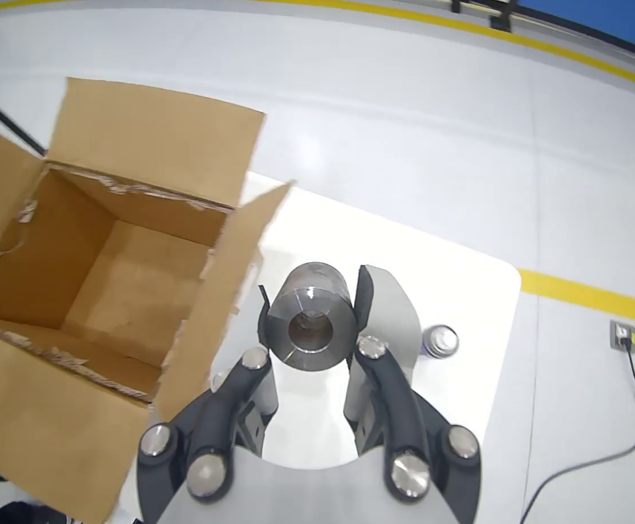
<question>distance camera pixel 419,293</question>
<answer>approx. 44.7 centimeters</answer>
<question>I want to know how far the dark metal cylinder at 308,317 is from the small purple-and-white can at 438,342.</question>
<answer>approx. 28.4 centimeters</answer>
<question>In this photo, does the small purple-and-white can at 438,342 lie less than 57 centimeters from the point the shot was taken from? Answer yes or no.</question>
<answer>yes</answer>
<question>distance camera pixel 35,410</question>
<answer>approx. 25.7 centimeters</answer>
